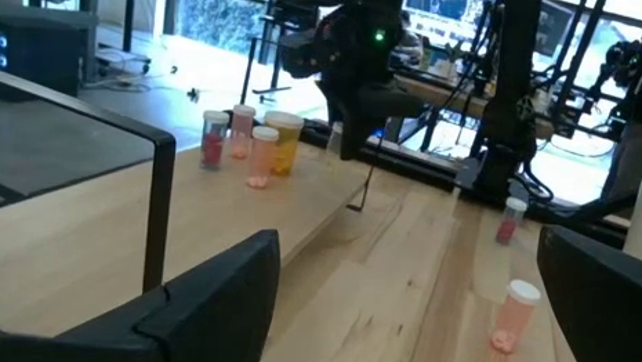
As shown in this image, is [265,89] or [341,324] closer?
[341,324]

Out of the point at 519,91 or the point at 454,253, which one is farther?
the point at 519,91

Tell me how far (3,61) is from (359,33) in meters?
3.30

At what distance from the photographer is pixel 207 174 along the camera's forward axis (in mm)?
498

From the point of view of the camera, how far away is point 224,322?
0.08 m

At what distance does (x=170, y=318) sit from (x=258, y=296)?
0.095 feet

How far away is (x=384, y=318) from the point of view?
1.294 ft

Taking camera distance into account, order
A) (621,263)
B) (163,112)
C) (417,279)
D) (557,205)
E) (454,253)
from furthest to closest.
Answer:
(163,112) > (557,205) > (454,253) > (417,279) > (621,263)

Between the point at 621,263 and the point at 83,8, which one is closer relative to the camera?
the point at 621,263

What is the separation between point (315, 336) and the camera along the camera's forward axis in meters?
0.36

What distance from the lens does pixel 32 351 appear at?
0.04 metres

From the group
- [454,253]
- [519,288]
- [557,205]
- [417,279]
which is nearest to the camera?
[519,288]

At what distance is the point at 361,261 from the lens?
1.568 feet

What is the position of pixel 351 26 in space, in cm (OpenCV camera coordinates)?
(2.9, -14.4, 41.3)

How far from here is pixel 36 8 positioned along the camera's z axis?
3202 millimetres

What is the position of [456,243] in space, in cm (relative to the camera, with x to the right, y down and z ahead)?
(17.4, 8.1, 56.1)

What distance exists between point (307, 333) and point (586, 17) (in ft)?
10.85

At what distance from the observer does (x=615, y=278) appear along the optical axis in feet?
0.24

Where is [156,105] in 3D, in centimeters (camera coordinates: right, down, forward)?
(-117.0, -54.4, 333.7)

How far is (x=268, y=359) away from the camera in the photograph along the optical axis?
32.8 centimetres

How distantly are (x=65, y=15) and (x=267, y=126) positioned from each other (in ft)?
11.30

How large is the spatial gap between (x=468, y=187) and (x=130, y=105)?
2.98m

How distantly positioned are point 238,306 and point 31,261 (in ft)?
0.94
